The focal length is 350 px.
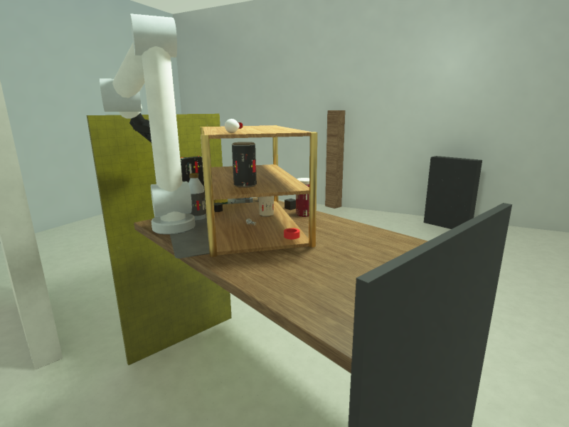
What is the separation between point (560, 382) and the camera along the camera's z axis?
1559 mm

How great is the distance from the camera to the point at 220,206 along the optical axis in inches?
50.73

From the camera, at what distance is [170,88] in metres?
1.016

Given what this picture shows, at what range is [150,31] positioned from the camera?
94.1 cm

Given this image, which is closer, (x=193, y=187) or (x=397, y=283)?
(x=397, y=283)

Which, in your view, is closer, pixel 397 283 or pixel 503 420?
pixel 397 283

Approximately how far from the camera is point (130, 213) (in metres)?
1.546

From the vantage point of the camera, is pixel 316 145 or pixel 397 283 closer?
pixel 397 283

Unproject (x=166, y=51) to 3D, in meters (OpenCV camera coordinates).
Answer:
(-0.336, -0.461, 0.988)

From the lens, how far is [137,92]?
112.1 centimetres

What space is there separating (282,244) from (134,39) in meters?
0.685

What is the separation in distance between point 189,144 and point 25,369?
1339 mm

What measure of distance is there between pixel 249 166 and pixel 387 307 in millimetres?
575

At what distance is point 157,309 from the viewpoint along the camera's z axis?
1.732m

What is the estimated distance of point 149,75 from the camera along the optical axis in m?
0.985

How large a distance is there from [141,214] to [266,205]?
0.695 m

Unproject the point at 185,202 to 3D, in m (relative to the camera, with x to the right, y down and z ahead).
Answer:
(-0.311, -0.035, 1.093)
